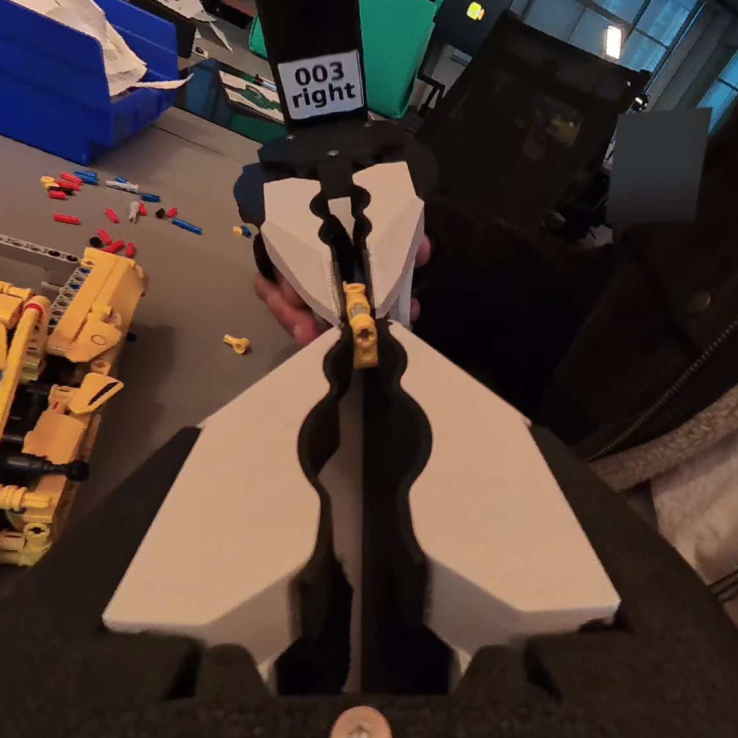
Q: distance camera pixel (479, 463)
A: It's 3.4 inches away.
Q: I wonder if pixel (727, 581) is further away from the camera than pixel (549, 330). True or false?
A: false
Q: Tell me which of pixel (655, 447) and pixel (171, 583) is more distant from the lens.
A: Pixel (655, 447), by depth.
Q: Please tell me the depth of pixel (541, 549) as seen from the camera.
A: Roughly 2.9 inches.
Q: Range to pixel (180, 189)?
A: Somewhere near 19.4 inches.
